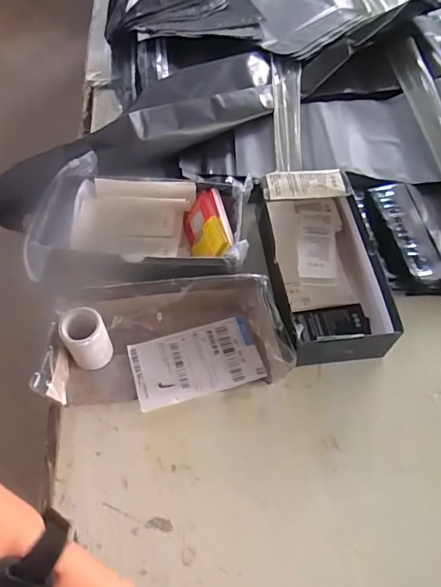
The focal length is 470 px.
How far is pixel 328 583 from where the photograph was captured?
0.40 metres

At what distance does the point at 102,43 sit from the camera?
2.592 feet

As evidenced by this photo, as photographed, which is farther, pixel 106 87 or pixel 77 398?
pixel 106 87

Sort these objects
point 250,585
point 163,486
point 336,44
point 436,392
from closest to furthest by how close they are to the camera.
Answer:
1. point 250,585
2. point 163,486
3. point 436,392
4. point 336,44

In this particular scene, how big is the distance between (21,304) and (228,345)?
1.54 m

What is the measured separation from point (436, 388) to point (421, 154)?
1.067 ft

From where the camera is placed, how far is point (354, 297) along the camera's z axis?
528 mm

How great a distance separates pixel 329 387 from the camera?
0.48m

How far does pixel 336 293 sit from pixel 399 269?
0.08 m

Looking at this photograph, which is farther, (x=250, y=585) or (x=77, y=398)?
(x=77, y=398)

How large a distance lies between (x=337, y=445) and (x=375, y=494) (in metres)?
0.05

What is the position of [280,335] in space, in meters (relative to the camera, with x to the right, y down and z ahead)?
(0.057, 0.040, 0.453)

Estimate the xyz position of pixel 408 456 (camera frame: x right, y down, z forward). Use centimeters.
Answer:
(17.8, 15.5, 44.5)

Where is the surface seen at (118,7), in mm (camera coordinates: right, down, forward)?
(-171, -482, 791)

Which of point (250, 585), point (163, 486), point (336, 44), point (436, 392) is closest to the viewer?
point (250, 585)

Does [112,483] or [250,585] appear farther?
[112,483]

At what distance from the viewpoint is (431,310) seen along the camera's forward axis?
1.717 feet

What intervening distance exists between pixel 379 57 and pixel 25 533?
80.7 cm

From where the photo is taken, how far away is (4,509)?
0.29 m

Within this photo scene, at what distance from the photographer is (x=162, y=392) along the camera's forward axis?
472 millimetres

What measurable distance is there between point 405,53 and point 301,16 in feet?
0.61

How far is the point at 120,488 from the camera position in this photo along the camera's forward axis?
43.3 cm

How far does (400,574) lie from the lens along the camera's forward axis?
39.9 cm
